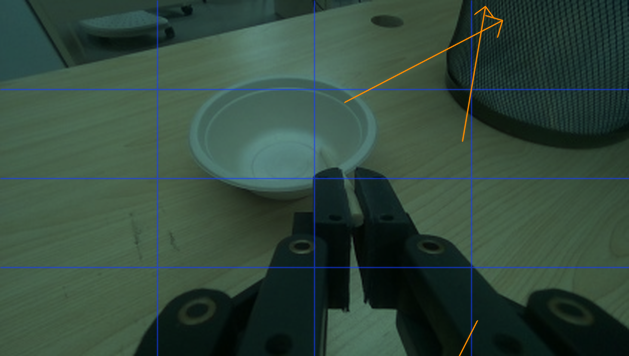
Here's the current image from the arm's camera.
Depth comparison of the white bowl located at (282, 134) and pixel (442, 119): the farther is pixel (442, 119).
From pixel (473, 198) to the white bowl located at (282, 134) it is 157 millimeters.
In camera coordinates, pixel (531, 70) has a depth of 260 millimeters.
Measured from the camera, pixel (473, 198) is 242 millimeters away.
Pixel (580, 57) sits 236 millimeters from the camera.
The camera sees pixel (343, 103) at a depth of 248 millimeters.
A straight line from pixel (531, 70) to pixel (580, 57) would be 31 millimeters long.
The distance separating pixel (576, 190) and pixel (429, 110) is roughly 138 millimeters.
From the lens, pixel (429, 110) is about 320 millimeters away.
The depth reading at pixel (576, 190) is 248 millimeters.
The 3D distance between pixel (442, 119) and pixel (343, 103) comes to 119 millimeters.
